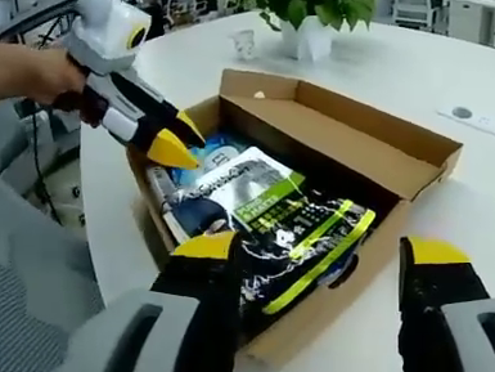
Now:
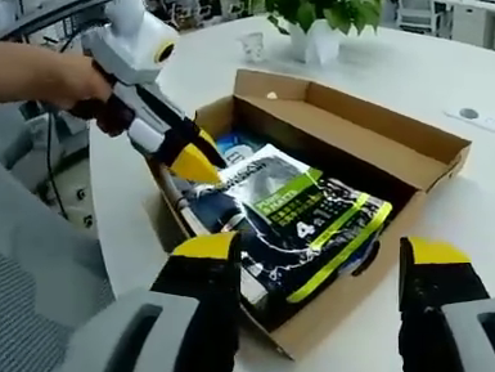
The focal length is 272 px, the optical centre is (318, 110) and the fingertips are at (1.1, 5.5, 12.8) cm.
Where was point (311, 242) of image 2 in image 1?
[291, 250]
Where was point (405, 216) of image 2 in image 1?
[390, 224]
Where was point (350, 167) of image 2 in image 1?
[332, 175]
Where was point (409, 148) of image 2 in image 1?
[398, 150]
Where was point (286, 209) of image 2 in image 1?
[266, 215]
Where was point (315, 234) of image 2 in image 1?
[295, 243]
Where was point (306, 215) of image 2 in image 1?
[287, 222]
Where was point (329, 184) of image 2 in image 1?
[312, 190]
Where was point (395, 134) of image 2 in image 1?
[384, 135]
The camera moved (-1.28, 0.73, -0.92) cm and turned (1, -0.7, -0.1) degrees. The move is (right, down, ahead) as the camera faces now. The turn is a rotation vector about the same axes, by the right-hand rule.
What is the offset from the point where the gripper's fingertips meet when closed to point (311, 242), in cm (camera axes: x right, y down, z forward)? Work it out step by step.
In image 1: (291, 250)
Lens distortion: too large to triangulate
Depth: about 18.6 cm
Right of the camera: about -0.5 cm
Down from the camera: about 9.9 cm
From the fingertips = (right, down, depth) - fingertips = (-0.5, 9.9, 18.6) - (1.1, 5.5, 12.8) = (-1.6, 4.4, 5.8) cm
Between the fingers? no
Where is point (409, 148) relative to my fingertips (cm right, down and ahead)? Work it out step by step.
In image 1: (398, 150)
Lens distortion: small
With the camera's turn undone = (398, 150) rotated by (-1, 0.7, 0.1) degrees = (402, 155)
Shift in x = 402 - 409 = -7 px, too small to triangulate
Depth: about 35.6 cm
Right of the camera: about 12.4 cm
Down from the camera: about 5.3 cm
From the fingertips = (right, down, depth) - fingertips = (12.4, 5.3, 35.6) - (1.1, 5.5, 12.8) = (11.3, -0.2, 22.8) cm
Between the fingers? no
